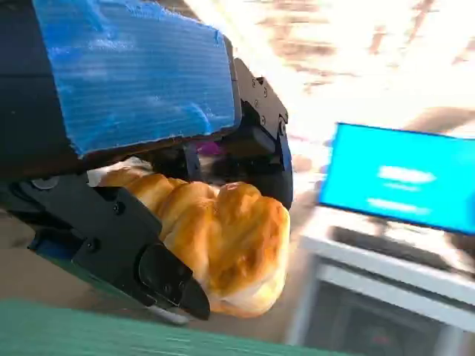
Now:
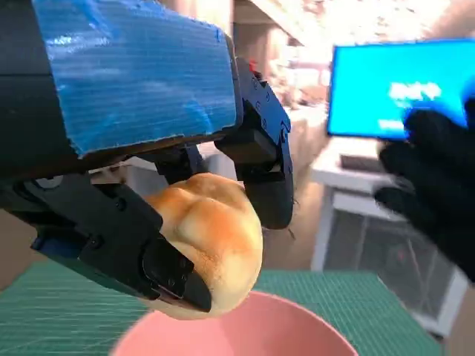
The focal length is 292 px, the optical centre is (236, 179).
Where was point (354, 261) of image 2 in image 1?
[332, 340]
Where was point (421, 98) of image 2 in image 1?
[411, 183]
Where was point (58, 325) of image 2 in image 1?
out of view
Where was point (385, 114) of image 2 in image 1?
[377, 193]
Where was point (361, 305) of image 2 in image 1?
out of view
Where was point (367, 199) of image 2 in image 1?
[353, 275]
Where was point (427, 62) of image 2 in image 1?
[418, 152]
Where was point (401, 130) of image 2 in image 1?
[390, 210]
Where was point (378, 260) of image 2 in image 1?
[357, 343]
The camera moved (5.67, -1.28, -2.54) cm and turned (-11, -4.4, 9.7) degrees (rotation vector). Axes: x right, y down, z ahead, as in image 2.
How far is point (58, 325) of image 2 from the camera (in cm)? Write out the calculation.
Same point in image 1: out of view, so can't triangulate
Depth by eye ≈ 35.5 cm
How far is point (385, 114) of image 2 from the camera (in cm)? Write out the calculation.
Same point in image 1: (377, 193)
Lens distortion: small
Without the rotation = (377, 193) rotated by (11, 4.4, -9.7) degrees = (404, 109)
Shift in x = 404 − 385 = 19 px
Pixels from centre = 404 − 236 = 168 px
Depth = (focal length × move right − pixels from centre × move ahead) ÷ shift = (292 × 5.67 − 168 × (-2.54)) ÷ 19 = (1655.64 − (-426.72)) ÷ 19 = 2082.36 ÷ 19 = 109.6 cm
